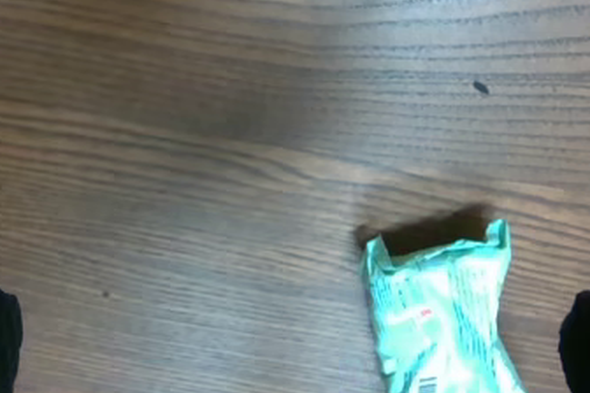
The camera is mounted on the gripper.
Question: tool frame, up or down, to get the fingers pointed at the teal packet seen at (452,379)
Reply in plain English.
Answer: To aim directly at the teal packet seen at (452,379), the end effector must shift, in its own frame, down.

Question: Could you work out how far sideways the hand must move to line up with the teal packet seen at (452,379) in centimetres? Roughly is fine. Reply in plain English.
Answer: The TCP must translate sideways to align with the teal packet, by 8 centimeters right.

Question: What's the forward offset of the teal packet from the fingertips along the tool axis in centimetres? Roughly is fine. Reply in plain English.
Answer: Depth-wise, along the approach, the teal packet lies in front of the fingers by 13 centimeters.

